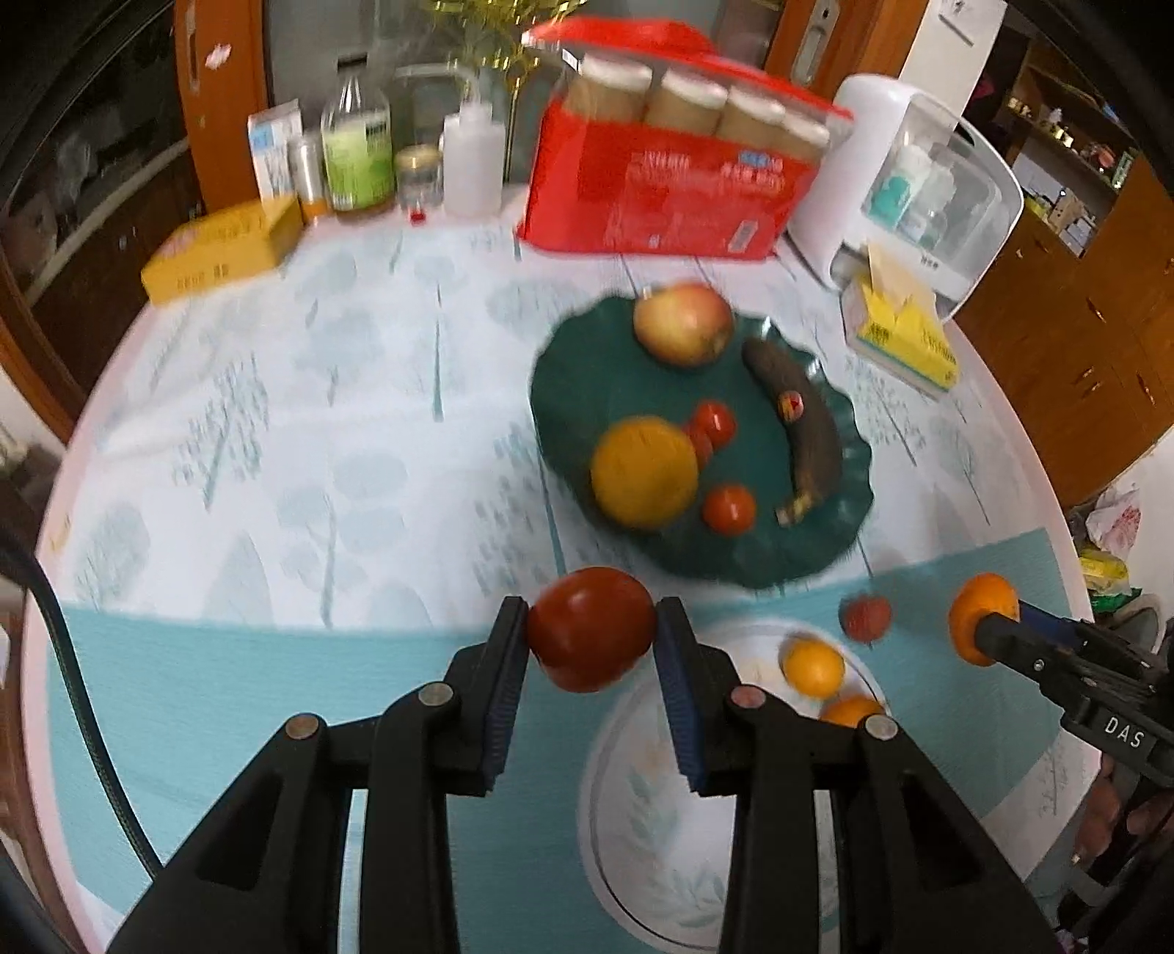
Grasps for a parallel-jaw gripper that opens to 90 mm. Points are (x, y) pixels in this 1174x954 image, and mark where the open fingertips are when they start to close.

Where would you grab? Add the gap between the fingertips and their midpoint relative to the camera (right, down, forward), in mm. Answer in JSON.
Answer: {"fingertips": [[847, 586], [869, 660]], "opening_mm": 51, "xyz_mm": [173, 79, 239]}

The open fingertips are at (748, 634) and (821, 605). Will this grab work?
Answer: No

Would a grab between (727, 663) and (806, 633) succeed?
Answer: No

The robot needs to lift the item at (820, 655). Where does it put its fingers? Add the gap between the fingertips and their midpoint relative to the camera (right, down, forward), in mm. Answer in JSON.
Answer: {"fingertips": [[788, 736], [821, 618]], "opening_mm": 74, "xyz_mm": [126, 100, 219]}

